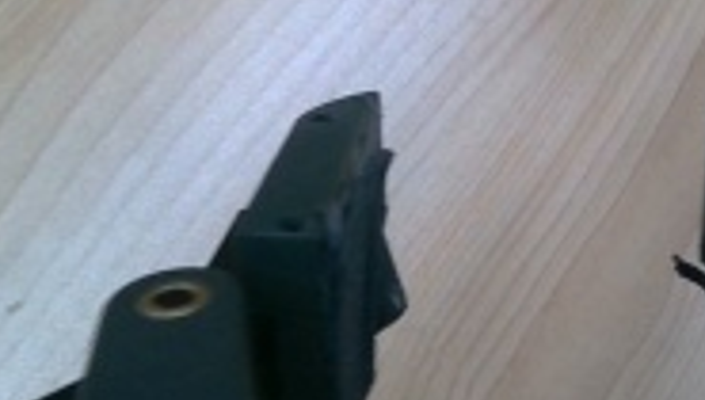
measured depth of the surface at <474, 226>: 7.1 in
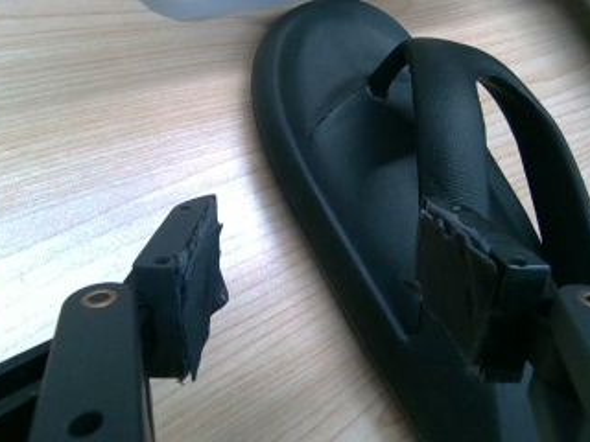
measured depth of the surface at <378, 398>: 6.5 in
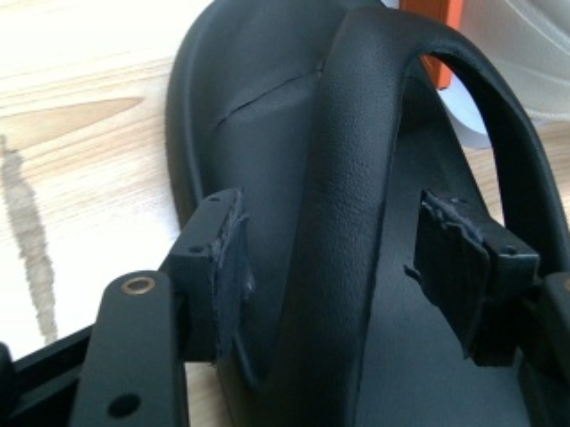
measured depth of the surface at <442, 249>: 3.6 in
